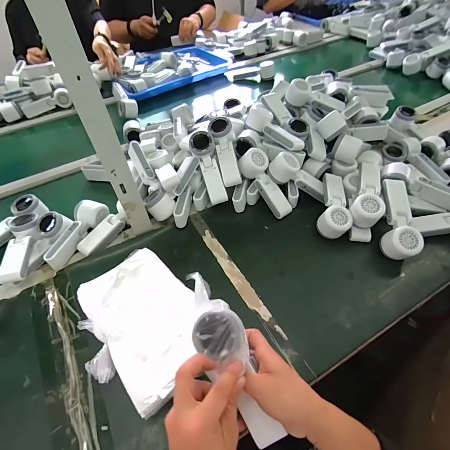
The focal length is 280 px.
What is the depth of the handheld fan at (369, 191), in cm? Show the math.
Edge pixels: (378, 165), (362, 228)
Actual size: about 14.0 cm
Size in pixels = sqrt((378 - 362)^2 + (228 - 165)^2) = 65 px
Depth = focal length * actual size / size in pixels = 280 * 14.0 / 65 = 60.3 cm
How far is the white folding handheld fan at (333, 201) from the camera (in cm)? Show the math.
Edge pixels: (340, 176), (330, 239)
Actual size: about 14.2 cm
Size in pixels = sqrt((340 - 330)^2 + (239 - 176)^2) = 64 px
Depth = focal length * actual size / size in pixels = 280 * 14.2 / 64 = 62.1 cm
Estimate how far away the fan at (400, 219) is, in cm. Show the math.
Edge pixels: (402, 180), (399, 260)
Actual size: about 16.0 cm
Size in pixels = sqrt((402 - 399)^2 + (260 - 180)^2) = 80 px
Depth = focal length * actual size / size in pixels = 280 * 16.0 / 80 = 56.0 cm
